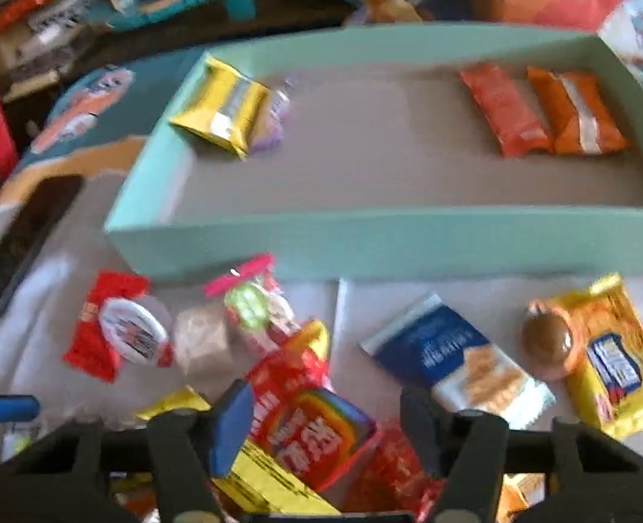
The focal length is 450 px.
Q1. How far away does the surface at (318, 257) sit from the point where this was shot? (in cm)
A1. It's about 25.3cm away.

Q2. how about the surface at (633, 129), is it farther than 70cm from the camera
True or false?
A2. false

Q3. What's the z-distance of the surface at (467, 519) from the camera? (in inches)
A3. The surface at (467, 519) sits about 2.1in away.

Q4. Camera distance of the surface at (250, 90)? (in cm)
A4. It's roughly 38.2cm from the lens.

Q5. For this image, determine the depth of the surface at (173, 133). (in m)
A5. The surface at (173, 133) sits about 0.340m away.

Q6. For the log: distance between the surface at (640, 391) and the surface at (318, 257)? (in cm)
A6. ~19.1cm

